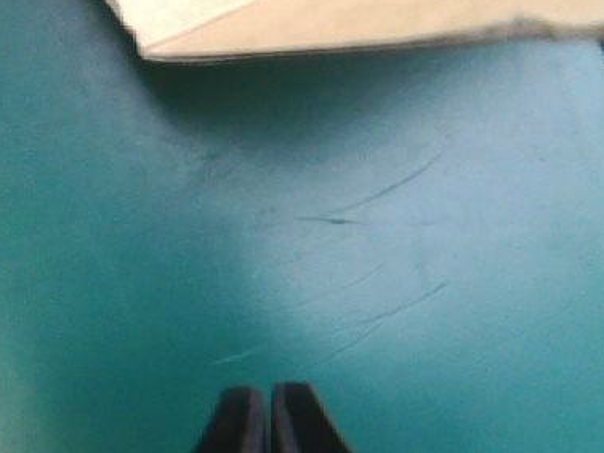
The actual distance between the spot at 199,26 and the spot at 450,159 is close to 6 cm.
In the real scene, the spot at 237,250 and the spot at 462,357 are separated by 5 cm, point to point.
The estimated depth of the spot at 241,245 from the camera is 16 cm.
